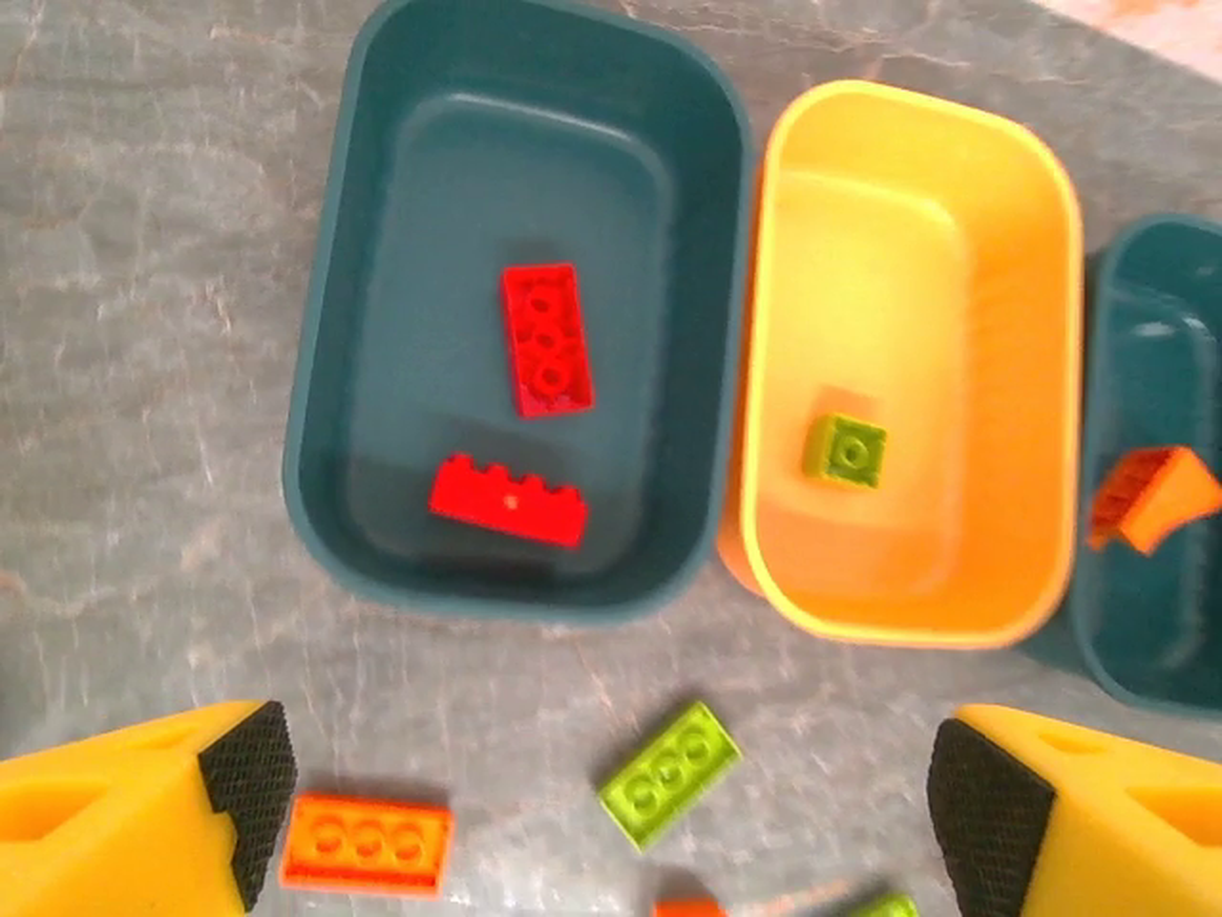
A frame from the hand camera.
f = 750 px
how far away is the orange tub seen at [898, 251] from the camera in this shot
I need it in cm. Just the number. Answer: 40.0
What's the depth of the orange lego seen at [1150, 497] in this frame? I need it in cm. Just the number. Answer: 39.2
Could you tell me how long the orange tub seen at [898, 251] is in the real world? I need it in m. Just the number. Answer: 0.244
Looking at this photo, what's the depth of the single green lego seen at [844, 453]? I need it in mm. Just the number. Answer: 364
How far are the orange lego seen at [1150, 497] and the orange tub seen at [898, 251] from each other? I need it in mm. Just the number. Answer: 185
